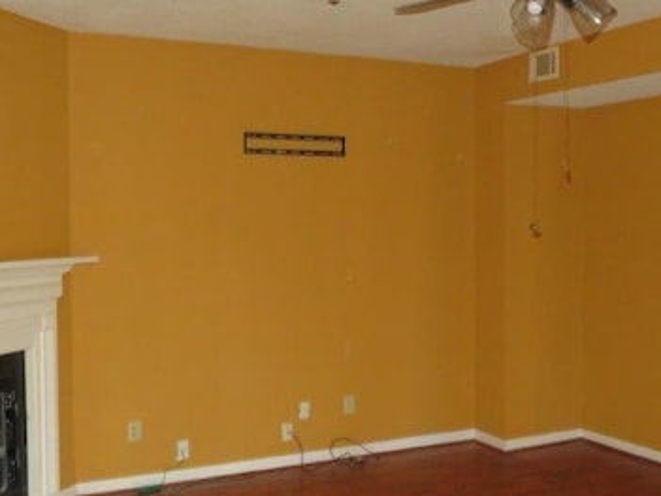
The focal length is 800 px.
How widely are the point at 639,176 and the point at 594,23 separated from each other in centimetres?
306

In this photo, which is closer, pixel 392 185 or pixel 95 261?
pixel 95 261

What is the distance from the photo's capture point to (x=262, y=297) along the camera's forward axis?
16.6ft

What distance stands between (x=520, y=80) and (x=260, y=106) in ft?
5.55

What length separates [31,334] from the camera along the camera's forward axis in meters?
4.23

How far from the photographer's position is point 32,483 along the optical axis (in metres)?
4.28

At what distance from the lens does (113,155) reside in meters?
4.68

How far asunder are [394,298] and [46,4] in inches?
110

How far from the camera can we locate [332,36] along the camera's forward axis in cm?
468

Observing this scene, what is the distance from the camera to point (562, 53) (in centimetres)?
482

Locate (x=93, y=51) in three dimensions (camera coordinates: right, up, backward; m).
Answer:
(-1.35, 1.12, -4.62)

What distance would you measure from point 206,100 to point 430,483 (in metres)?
2.69

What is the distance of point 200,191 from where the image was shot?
488 cm

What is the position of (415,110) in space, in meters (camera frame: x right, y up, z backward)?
(0.59, 0.95, -5.48)

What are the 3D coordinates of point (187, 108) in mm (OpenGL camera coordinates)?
(-854, 835, -4828)

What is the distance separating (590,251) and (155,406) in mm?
3162

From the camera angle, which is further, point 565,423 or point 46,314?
point 565,423

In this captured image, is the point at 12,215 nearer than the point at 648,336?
Yes

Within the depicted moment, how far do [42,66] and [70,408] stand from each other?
6.26ft

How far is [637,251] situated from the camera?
525cm

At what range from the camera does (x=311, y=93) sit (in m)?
5.16
